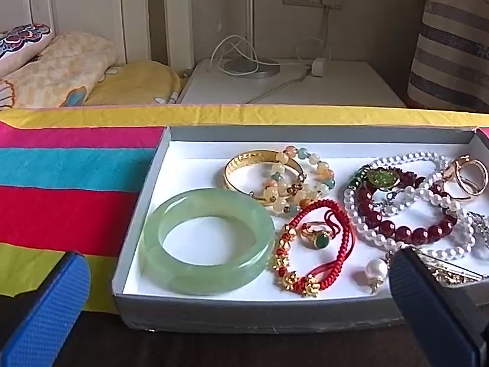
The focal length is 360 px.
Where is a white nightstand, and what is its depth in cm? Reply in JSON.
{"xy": [347, 81], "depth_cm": 87.7}
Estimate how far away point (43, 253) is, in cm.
21.0
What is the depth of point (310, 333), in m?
0.165
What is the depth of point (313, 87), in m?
0.835
